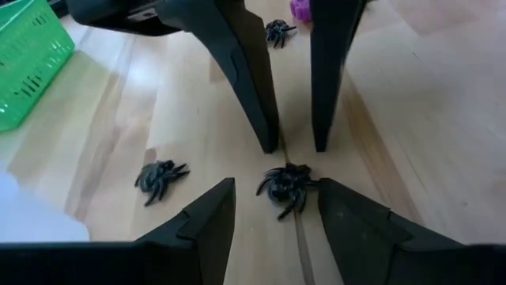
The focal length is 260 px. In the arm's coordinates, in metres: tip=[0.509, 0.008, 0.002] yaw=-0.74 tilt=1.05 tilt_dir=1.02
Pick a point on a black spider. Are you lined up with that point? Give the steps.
Black spider: at (286, 184)
Spot straight below the gripper: (281, 195)
Offset right in the picture ≈ 0.002 m
Offset up in the picture ≈ 0.005 m
Picture right, in the arm's axes = (cos(yaw), sin(yaw)) = (cos(-0.74), sin(-0.74)) = (0.738, -0.674)
Picture up, in the arm's axes = (-sin(yaw), cos(yaw)) = (0.674, 0.738)
Move = offset right × picture right + offset up × picture up = 0.002 × (0.738, -0.674) + 0.005 × (0.674, 0.738) = (0.005, 0.002) m
Goal = tip + move = (0.509, 0.008) + (0.005, 0.002) = (0.514, 0.010) m
Length of the move = √(0.005² + 0.002²) = 0.005 m
Lined up (within 0.02 m)? 0.005 < 0.02, so yes
